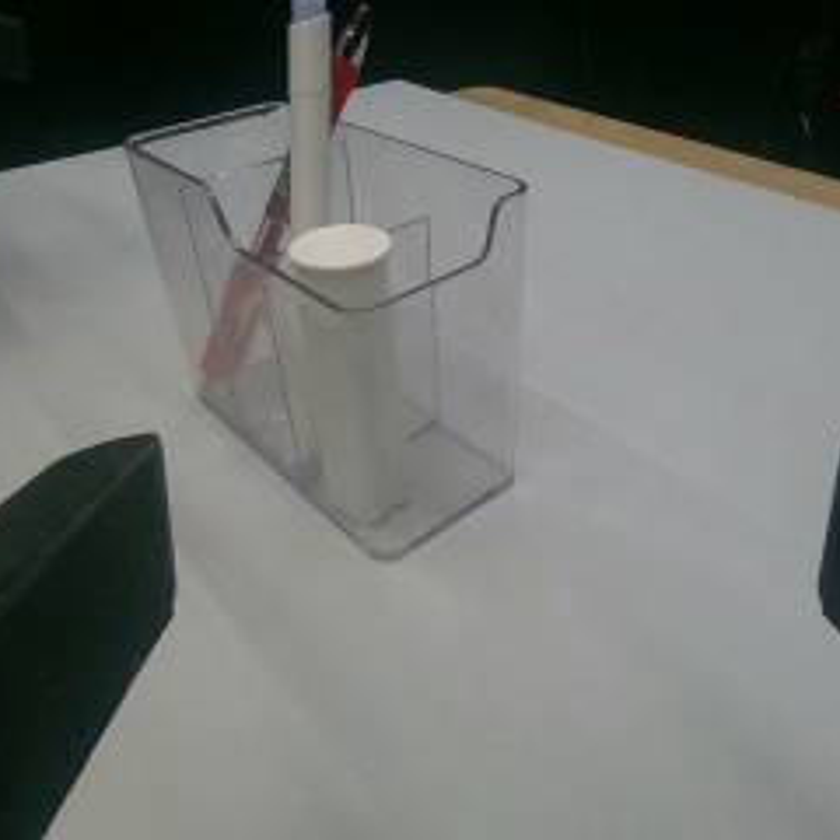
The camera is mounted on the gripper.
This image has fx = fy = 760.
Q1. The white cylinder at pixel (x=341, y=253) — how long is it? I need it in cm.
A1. ~8.4 cm.

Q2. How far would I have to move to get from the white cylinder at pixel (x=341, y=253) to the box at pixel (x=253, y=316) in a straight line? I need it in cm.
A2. ~3.9 cm.

